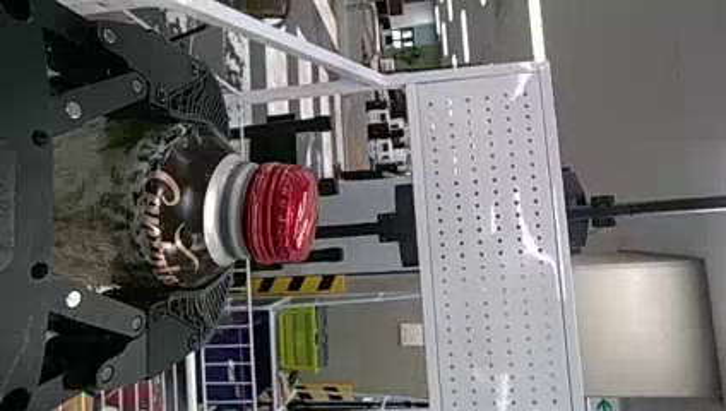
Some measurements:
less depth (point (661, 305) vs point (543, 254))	Point (543, 254).
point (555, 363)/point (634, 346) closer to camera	Point (555, 363).
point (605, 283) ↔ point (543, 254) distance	186.5 cm.
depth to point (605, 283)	196.6 cm.
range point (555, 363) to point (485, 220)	20.1 cm.
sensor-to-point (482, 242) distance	48.8 cm.
